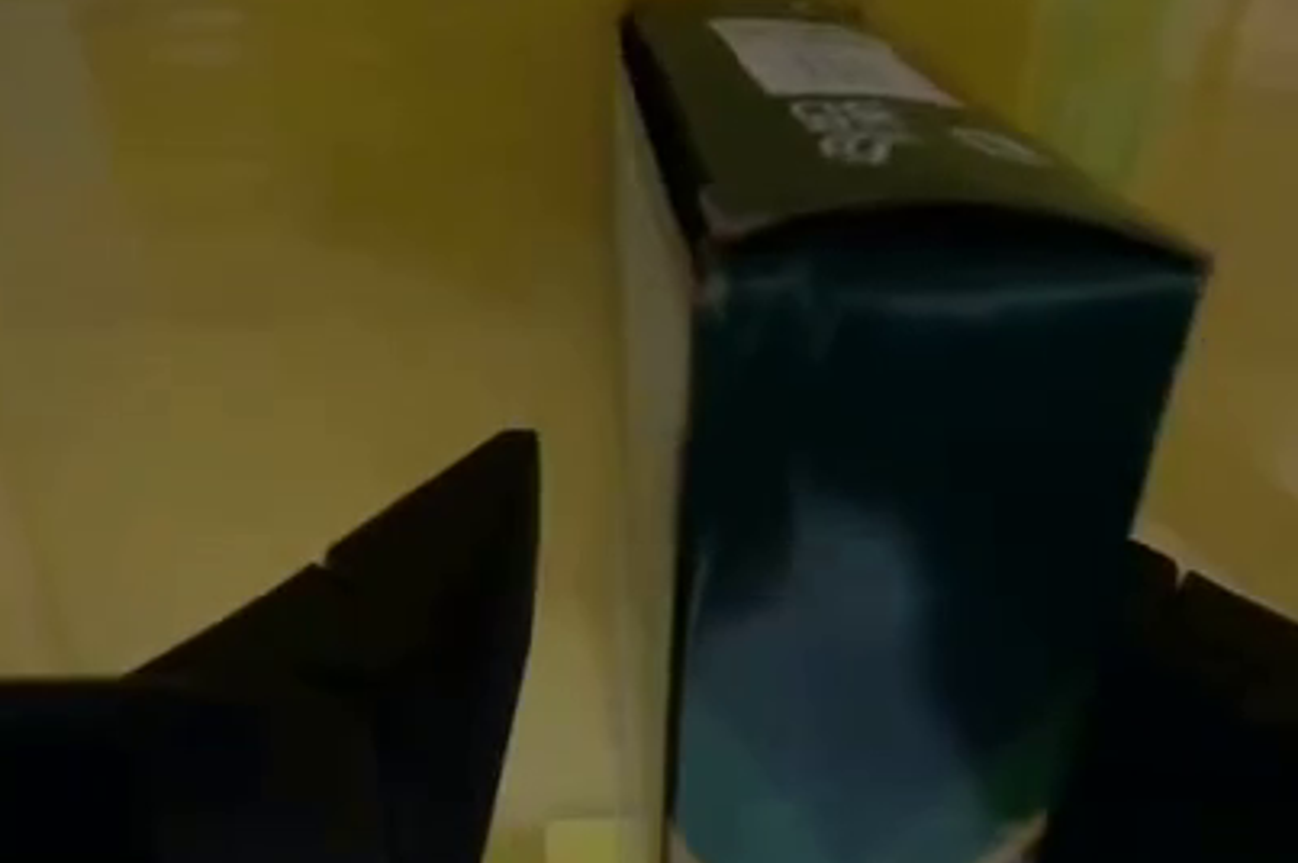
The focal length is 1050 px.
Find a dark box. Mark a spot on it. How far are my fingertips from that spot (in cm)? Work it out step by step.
Where the fingertips would meet: pixel (738, 492), depth ≈ 11.0 cm
Dark box: pixel (909, 368), depth ≈ 5.9 cm
Forward = object depth − fingertip depth = 5.9 − 11.0 = -5.1 cm
Right of the fingertips ≈ 0.5 cm
Down from the fingertips ≈ -1.6 cm
Straight-line distance = √(forward² + right² + down²) = √((-5.1)² + 0.5² + (-1.6)²) = 5.4 cm
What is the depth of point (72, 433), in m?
0.14
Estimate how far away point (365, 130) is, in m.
0.12
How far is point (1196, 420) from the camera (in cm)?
13.5
